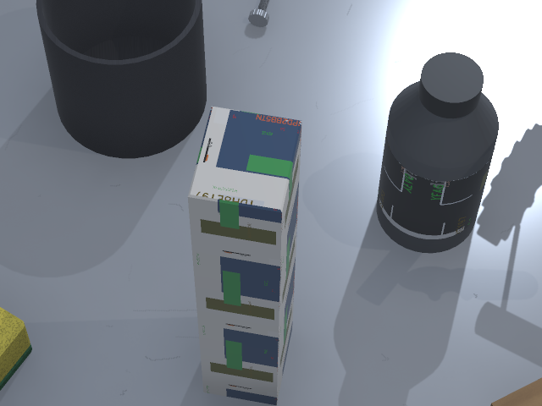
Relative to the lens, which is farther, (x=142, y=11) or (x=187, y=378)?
(x=142, y=11)

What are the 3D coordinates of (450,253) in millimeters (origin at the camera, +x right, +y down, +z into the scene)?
(97, 27, 765)

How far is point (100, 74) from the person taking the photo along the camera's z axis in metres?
0.729

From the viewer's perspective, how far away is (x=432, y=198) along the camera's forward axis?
717 mm

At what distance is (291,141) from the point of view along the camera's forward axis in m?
0.572

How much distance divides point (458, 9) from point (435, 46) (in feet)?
0.104

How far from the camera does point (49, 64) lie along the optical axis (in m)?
0.762

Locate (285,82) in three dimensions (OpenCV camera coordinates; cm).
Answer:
(0.9, -7.0, 82.4)

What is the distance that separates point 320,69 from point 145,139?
11.7 cm

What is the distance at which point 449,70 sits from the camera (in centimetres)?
67.7

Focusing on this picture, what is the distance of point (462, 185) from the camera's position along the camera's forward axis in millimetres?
710

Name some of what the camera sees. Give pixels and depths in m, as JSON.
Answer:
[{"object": "bottle", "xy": [437, 156], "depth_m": 0.690}]

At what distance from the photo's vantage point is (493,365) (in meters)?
0.731

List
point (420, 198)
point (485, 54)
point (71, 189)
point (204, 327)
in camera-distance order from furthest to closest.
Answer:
point (485, 54) → point (71, 189) → point (420, 198) → point (204, 327)

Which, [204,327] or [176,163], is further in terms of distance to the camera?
[176,163]

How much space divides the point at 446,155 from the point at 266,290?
0.131 metres

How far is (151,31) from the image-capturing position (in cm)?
83.0

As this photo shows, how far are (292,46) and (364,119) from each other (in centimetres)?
6.6
